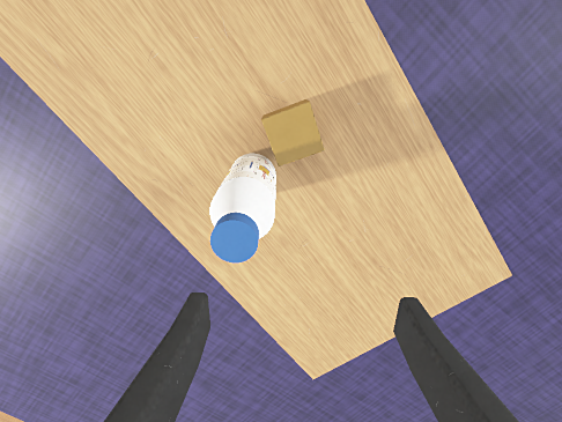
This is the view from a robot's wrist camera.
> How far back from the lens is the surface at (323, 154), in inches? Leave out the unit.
13.2
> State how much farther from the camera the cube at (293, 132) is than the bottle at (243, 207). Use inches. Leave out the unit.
2.7
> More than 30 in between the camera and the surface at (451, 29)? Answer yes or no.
no
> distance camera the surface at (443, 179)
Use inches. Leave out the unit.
13.6
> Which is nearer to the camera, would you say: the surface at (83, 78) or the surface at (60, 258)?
surface at (83, 78)
